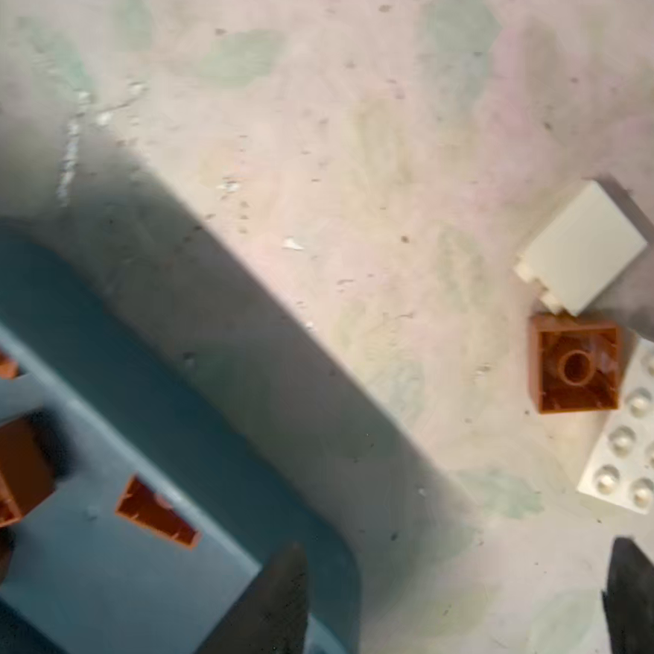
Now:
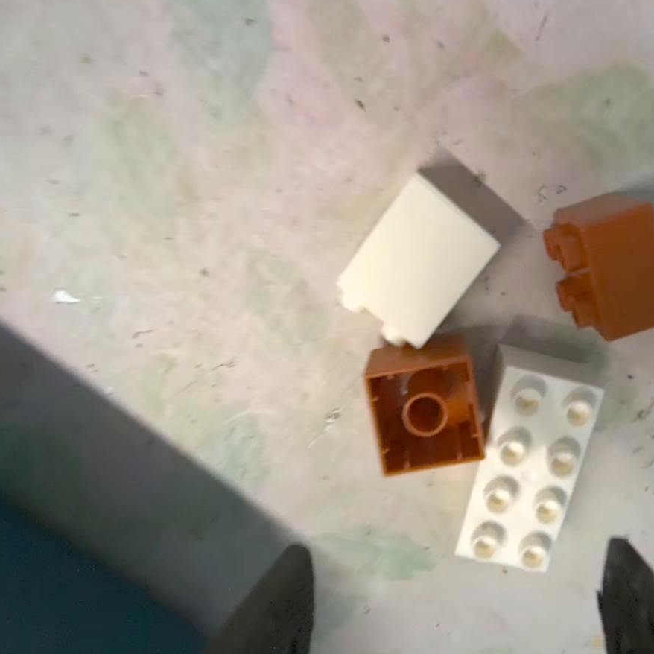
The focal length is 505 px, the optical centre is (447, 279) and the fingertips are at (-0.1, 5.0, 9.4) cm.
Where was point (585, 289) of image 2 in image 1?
out of view
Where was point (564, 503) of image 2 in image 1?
out of view
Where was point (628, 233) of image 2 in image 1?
out of view
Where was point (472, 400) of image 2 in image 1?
[614, 360]
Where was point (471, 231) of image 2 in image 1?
[628, 229]
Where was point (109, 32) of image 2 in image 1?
[371, 47]
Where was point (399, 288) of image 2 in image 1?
[567, 265]
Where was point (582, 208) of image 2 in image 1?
out of view
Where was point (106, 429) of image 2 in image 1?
[300, 357]
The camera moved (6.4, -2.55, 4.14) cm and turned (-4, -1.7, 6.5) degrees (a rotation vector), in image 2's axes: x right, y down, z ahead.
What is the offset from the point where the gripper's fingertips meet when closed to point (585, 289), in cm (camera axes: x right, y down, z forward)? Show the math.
Same point in image 1: out of view, so can't triangulate
Depth ≈ 14.3 cm
Right of the camera = (x - centre x) · depth / focal length = (585 - 447) · 14.3 / 505 = 3.9 cm
Down from the camera = (y - centre y) · depth / focal length = (289 - 279) · 14.3 / 505 = 0.3 cm
Offset = (right, down, depth) - fingertips = (3.9, 0.3, 14.3) - (-0.1, 5.0, 9.4) = (4.0, -4.7, 4.9) cm
Between the fingers? no
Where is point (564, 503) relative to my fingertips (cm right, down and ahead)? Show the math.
Same point in image 1: out of view, so can't triangulate
Depth ≈ 16.3 cm
Right of the camera ≈ 3.8 cm
Down from the camera ≈ 6.7 cm
Offset = (right, down, depth) - fingertips = (3.8, 6.7, 16.3) - (-0.1, 5.0, 9.4) = (3.9, 1.7, 6.9) cm
Between the fingers? no
